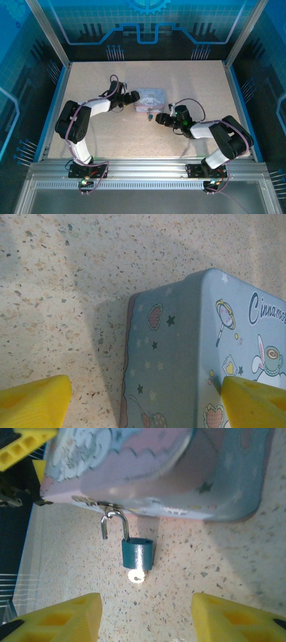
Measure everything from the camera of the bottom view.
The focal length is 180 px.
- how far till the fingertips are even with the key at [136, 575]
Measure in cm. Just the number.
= 5.4
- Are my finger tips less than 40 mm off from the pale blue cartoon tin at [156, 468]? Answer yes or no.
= No
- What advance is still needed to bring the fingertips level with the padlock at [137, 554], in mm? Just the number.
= 45
